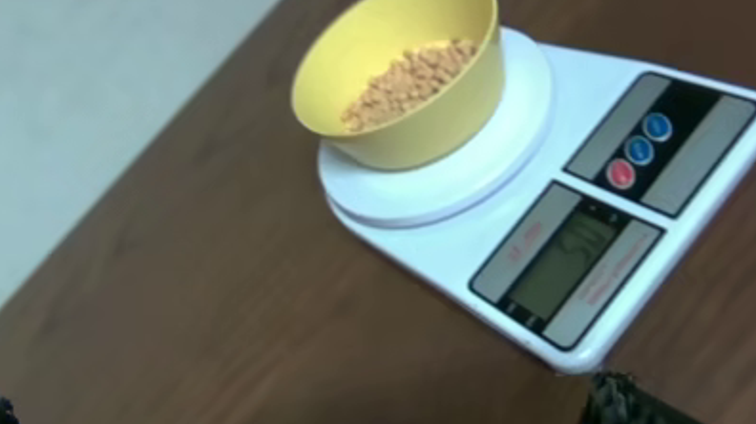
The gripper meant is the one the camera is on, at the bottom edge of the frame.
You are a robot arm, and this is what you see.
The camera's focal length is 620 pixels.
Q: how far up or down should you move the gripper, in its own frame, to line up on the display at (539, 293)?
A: 8.0 cm down
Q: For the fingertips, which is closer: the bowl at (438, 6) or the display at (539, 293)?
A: The display
